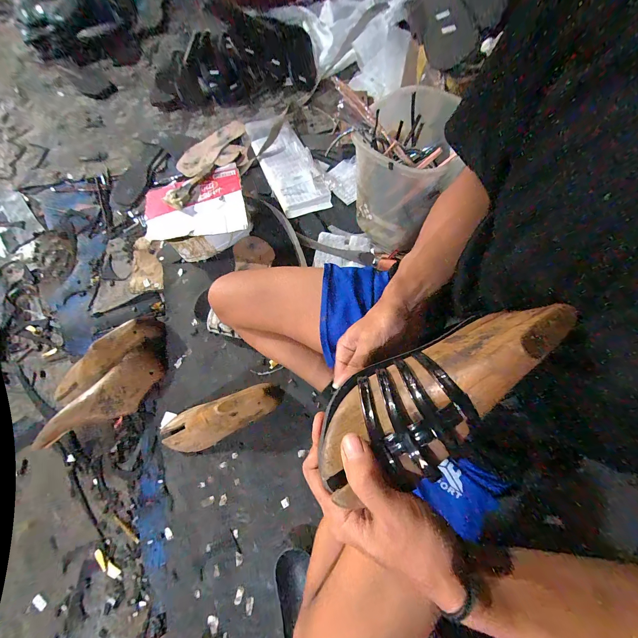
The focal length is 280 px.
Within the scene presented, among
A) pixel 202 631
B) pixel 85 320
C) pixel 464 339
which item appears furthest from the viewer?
pixel 85 320

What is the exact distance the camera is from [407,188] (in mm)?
500

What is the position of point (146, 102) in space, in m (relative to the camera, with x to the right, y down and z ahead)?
(-0.486, -0.608, 0.778)

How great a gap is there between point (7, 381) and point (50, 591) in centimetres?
40.5

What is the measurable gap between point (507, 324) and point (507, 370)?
0.06 metres

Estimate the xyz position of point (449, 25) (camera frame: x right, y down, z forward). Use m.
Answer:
(0.243, -0.545, 0.514)

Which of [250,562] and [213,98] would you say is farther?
[213,98]

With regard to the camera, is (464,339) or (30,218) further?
(30,218)

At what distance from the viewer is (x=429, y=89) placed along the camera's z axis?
1.733 ft

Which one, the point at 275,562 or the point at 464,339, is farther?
the point at 275,562

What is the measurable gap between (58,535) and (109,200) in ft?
2.40

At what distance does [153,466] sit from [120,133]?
0.95 metres

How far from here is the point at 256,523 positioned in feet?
1.56

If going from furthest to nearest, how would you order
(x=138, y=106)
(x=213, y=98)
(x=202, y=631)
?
1. (x=213, y=98)
2. (x=138, y=106)
3. (x=202, y=631)

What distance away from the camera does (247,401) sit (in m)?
0.48

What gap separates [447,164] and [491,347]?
0.38 m

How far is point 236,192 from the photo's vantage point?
62.2cm

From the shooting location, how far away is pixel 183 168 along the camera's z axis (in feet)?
2.53

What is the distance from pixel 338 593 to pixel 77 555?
0.47m

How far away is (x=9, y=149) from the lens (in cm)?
71.8

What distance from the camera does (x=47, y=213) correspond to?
712 millimetres

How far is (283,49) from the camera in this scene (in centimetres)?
84.2

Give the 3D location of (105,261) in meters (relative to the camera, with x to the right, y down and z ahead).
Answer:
(-0.517, -0.140, 0.670)
